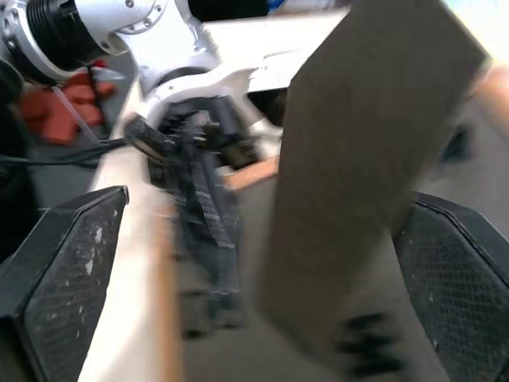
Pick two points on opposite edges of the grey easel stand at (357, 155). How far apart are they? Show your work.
True size: about 3.6 cm
Endpoints: (286, 114), (413, 187)
Apparent size = sqrt((413 - 286)^2 + (187 - 114)^2) = 146 px
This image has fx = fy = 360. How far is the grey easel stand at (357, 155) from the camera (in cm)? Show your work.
Depth = focal length * true size / apparent size = 360 * 3.6 / 146 = 8.9 cm
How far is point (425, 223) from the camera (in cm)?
7.9
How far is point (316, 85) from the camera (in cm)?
9.1
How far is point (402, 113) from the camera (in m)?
0.079
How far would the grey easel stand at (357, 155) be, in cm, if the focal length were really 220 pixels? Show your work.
Depth = focal length * true size / apparent size = 220 * 3.6 / 146 = 5.4 cm
